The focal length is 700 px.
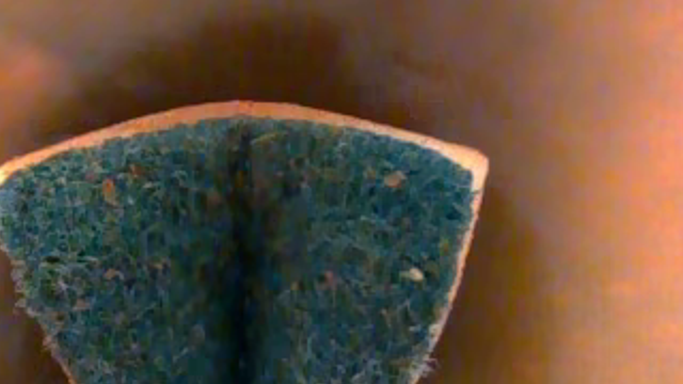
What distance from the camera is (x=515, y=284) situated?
10.3cm

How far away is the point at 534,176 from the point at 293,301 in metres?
0.044

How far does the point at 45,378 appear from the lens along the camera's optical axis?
0.092 meters

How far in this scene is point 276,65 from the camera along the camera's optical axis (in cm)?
9.7

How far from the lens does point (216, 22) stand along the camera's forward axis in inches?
3.78

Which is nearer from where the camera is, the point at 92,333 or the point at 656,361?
the point at 92,333

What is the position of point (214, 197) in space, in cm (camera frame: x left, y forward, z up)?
(1.5, 7.9, -0.1)

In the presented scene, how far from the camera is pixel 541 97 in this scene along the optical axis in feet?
0.340

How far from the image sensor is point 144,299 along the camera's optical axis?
2.97 inches

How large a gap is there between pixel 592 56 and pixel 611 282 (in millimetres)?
33

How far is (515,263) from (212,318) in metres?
0.047

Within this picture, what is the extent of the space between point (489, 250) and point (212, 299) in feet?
0.143

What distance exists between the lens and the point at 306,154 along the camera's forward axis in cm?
8.0

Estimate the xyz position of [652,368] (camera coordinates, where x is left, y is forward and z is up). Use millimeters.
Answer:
(-45, 107, -26)

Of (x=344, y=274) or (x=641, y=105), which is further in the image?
(x=641, y=105)

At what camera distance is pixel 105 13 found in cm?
9.4

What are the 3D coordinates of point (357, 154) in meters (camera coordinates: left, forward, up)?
(-0.001, 0.080, 0.004)

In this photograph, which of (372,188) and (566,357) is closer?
(372,188)

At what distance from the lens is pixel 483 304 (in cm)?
10.2

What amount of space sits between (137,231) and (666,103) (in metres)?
0.077

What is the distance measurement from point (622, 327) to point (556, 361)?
0.036ft
